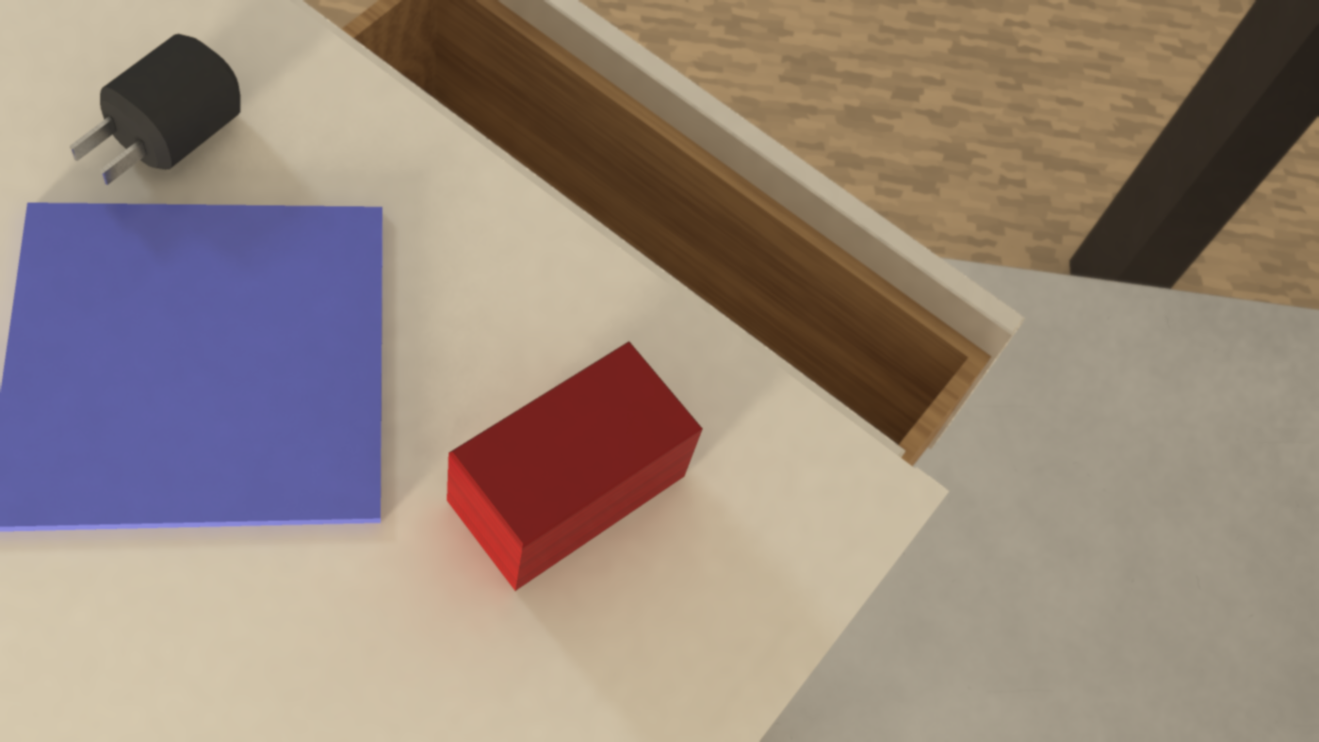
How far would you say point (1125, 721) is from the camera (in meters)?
1.012

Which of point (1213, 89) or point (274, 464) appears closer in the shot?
point (274, 464)

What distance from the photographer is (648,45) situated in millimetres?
2188

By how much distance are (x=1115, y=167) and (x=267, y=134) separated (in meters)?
1.933

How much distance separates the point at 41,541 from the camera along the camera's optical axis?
394mm

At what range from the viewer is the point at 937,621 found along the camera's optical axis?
1.027 m

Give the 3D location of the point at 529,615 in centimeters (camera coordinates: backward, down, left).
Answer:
(-40.3, 6.7, 3.6)

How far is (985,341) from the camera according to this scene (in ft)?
2.199

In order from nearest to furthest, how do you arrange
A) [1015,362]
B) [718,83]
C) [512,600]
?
[512,600]
[1015,362]
[718,83]

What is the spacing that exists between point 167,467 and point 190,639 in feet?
0.162

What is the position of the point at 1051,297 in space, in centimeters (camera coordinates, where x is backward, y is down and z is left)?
(-117.4, -5.9, -31.5)

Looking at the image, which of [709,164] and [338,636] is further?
[709,164]

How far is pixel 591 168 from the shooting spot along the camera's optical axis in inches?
30.26

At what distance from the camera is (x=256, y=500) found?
0.404 m

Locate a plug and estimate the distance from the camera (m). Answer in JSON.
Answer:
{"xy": [164, 106], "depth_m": 0.434}

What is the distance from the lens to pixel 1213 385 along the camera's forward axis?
1156mm

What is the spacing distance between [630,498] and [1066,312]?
83.4 cm

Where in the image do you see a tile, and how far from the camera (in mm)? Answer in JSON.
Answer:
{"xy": [193, 367], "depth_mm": 421}

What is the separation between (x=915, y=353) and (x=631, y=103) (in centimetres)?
18.3
